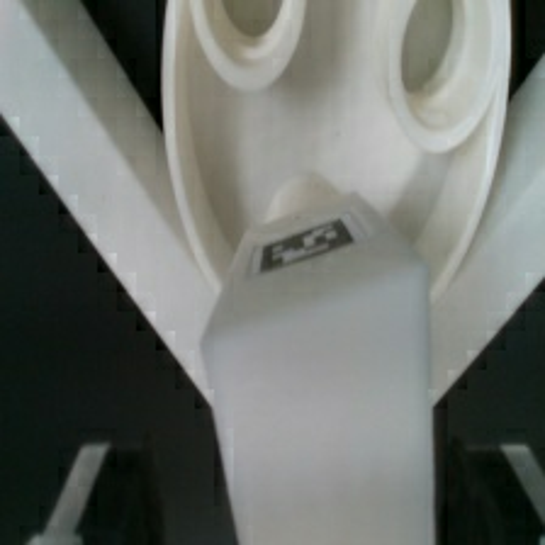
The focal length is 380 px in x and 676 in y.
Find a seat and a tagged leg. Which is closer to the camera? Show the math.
Seat: at (305, 110), depth: about 13.8 cm
Tagged leg: at (317, 341), depth: about 6.2 cm
Compare the depths: 6.2 < 13.8
Closer to the camera: tagged leg
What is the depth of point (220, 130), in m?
0.139
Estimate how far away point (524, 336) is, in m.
0.169
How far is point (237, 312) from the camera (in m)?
0.067
